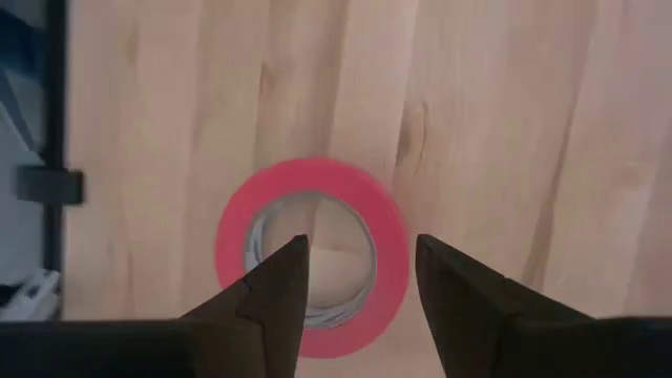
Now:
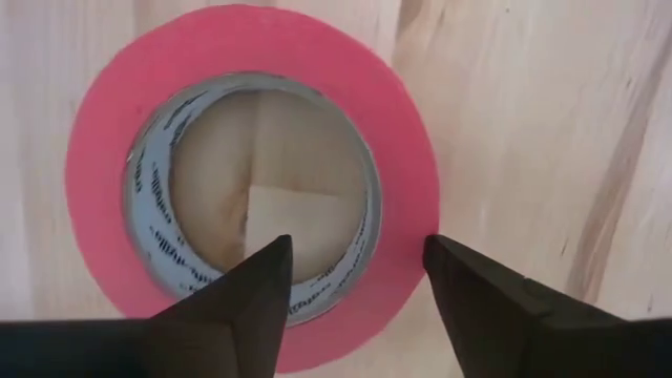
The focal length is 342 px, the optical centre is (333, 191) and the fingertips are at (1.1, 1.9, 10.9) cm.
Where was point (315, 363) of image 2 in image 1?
[331, 356]
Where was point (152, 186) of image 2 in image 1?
[254, 248]
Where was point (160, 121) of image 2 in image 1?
[262, 216]
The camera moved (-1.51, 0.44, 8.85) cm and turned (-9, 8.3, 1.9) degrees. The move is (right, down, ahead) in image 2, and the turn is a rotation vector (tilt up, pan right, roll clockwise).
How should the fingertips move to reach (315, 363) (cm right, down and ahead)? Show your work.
Match in image 1: (331, 356)
Lens distortion: small
Without the rotation = (331, 356) rotated by (9, -8.3, -1.9) degrees = (287, 296)
Parallax in y = 296 - 363 = -67 px
Pixels from centre = 296 - 191 = 105 px
Depth = (focal length * move down - pixels from centre * move ahead) / parallax = (342 * 0.44 - 105 * 8.85) / (-67) = (150.48 - 929.25) / (-67) = -778.77 / (-67) = 11.6 cm
Right of the camera = (x - centre x) * depth / focal length = (315 - 333) * 11.6 / 342 = -0.6 cm
Down from the camera = (y - centre y) * depth / focal length = (363 - 191) * 11.6 / 342 = 5.8 cm
Offset = (right, down, depth) - fingertips = (-0.6, 5.8, 11.6) - (1.1, 1.9, 10.9) = (-1.7, 3.9, 0.7) cm
If I closed now, would that point be between the fingertips? no
